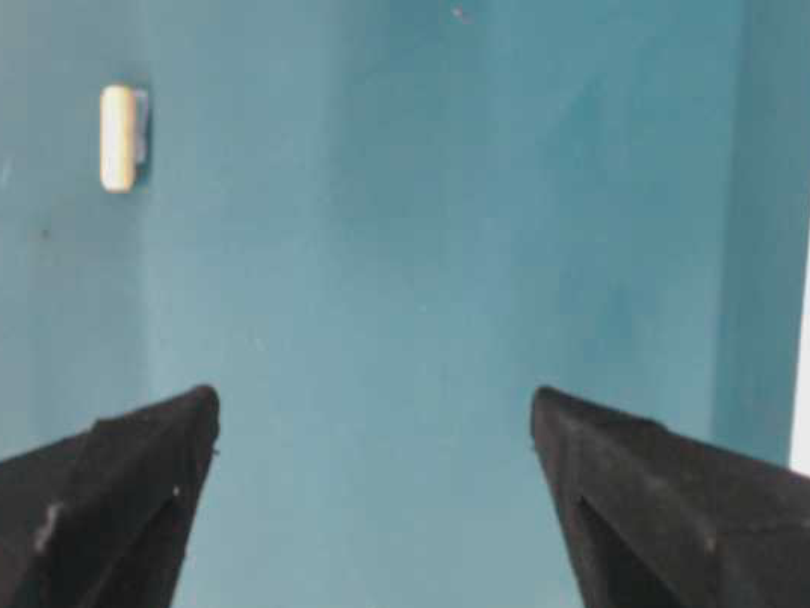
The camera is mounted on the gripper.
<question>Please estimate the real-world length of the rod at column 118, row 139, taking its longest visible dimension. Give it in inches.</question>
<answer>around 1.0 inches</answer>
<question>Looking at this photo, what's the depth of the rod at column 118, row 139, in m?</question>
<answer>around 0.231 meters</answer>
